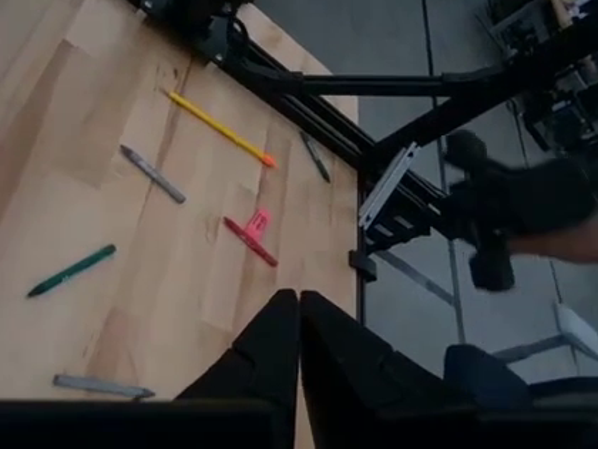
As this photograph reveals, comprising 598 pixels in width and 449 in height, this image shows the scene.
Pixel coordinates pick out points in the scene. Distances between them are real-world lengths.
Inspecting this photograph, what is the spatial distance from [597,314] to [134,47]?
4845mm

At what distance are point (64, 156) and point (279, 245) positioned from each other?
27.6cm

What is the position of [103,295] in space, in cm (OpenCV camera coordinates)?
(-17.7, 6.4, 40.1)

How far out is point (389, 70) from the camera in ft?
10.80

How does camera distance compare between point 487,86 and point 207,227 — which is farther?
point 487,86

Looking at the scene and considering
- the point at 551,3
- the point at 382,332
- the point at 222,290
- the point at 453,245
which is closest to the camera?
the point at 222,290

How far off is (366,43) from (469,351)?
7.779 feet

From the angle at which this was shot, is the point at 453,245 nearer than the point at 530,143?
Yes

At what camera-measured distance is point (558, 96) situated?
207.98 inches

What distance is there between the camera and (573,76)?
522.0cm

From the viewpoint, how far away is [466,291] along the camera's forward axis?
9.507 feet

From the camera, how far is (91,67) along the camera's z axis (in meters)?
0.48

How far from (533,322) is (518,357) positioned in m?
2.10

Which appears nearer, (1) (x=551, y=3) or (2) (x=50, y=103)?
(2) (x=50, y=103)

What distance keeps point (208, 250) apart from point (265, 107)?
0.27 meters

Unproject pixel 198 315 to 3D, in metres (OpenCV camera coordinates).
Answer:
(-0.104, 0.094, 0.466)

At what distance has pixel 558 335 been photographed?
1.45m

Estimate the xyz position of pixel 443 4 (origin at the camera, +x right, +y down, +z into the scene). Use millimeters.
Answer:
(1474, -2254, 4906)

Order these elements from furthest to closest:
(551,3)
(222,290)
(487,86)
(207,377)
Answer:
1. (551,3)
2. (487,86)
3. (222,290)
4. (207,377)

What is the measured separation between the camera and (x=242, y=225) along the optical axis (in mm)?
558

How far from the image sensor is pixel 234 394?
2.34 inches

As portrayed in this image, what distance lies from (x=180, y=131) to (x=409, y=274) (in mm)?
2125

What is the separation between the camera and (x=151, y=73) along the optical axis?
0.54 meters
